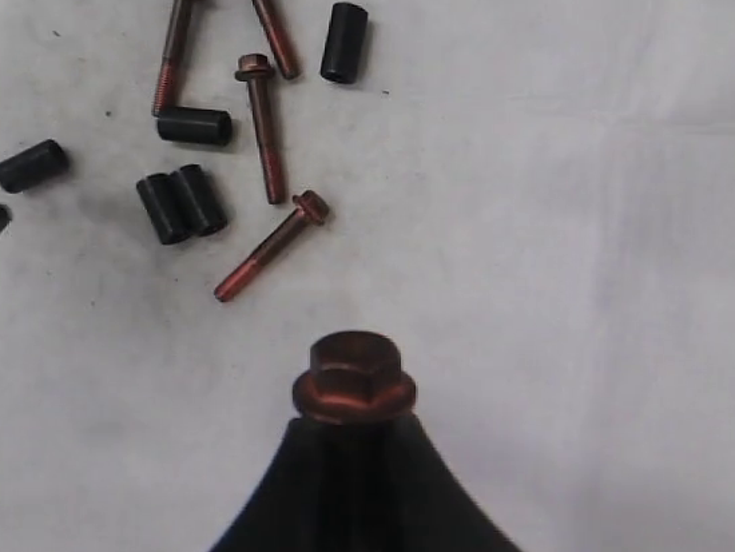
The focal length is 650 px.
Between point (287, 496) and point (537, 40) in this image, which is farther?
point (537, 40)

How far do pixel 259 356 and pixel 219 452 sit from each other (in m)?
0.055

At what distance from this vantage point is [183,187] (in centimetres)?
32.5

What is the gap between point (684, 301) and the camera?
30.3cm

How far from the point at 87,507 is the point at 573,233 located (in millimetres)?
289

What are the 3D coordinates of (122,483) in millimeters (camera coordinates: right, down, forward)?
(-130, 110, 350)

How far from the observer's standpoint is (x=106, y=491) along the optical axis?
0.352m

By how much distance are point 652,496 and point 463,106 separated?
0.659ft

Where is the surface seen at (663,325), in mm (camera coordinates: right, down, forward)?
(134, 22, 305)

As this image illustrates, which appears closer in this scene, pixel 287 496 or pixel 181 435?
pixel 287 496

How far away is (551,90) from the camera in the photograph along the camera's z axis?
1.023 ft

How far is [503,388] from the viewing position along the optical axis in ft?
1.044

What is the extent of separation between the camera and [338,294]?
33.1cm

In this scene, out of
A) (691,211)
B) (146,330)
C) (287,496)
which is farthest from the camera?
(146,330)

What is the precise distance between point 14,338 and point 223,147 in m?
0.158

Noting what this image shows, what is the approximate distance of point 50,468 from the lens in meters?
0.357

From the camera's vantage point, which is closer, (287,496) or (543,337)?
(287,496)

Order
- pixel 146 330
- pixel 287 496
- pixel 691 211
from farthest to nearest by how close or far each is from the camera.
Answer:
pixel 146 330 > pixel 691 211 > pixel 287 496

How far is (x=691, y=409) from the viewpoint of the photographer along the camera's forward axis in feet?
0.995

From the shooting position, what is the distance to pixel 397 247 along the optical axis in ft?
1.068

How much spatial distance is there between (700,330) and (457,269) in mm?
111

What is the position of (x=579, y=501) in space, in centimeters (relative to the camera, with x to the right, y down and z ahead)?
(9.8, 10.5, 31.3)

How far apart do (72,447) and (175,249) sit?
0.121 m
